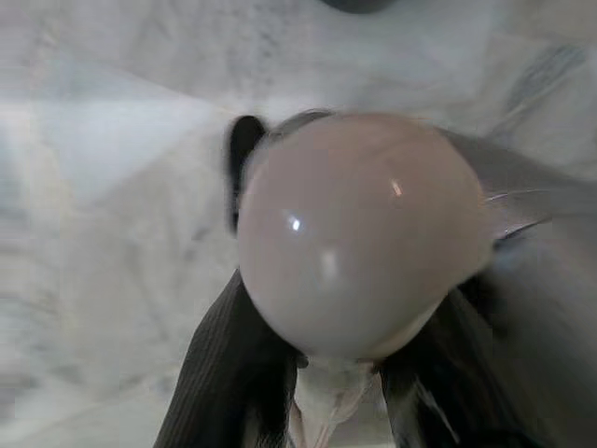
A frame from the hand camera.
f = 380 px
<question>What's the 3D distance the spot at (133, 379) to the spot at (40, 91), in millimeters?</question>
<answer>I get 473 mm.</answer>
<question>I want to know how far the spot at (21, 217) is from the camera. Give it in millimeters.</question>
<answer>Its depth is about 552 mm.</answer>
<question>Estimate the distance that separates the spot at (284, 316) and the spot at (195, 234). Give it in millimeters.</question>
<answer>Roughly 564 mm.</answer>
